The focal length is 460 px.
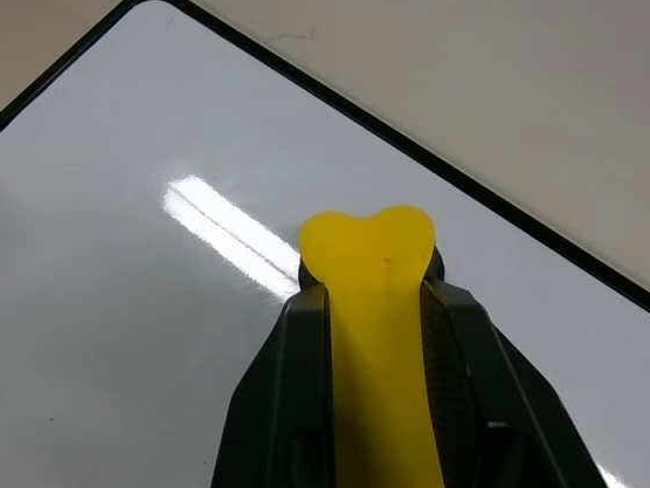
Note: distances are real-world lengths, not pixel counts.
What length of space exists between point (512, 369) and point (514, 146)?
3.28 inches

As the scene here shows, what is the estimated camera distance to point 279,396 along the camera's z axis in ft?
0.213

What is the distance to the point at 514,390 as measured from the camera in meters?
0.065

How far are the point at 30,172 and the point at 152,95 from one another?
0.135 ft

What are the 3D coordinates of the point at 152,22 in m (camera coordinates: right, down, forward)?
(-0.054, -0.069, 0.145)

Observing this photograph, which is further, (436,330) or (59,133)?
(59,133)

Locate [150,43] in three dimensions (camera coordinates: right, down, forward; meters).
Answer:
(-0.054, -0.062, 0.143)

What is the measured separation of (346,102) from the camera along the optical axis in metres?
0.136

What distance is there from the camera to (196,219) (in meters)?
0.127

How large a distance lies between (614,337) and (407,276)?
0.180 ft

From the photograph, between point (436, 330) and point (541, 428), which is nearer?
point (541, 428)

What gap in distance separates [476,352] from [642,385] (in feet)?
0.215

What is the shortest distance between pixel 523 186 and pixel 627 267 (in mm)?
33

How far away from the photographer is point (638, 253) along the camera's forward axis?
119 millimetres

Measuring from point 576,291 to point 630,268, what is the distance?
17 mm

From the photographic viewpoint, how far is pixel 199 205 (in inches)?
5.06

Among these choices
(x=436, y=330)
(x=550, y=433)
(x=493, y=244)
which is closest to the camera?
(x=550, y=433)

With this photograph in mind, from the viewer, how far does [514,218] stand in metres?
0.122

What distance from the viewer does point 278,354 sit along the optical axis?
72 mm

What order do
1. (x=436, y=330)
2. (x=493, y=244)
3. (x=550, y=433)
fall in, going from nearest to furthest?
(x=550, y=433) < (x=436, y=330) < (x=493, y=244)

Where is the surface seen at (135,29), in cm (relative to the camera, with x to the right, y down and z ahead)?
(-5.9, -6.7, 14.4)

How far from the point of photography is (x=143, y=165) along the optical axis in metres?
0.132
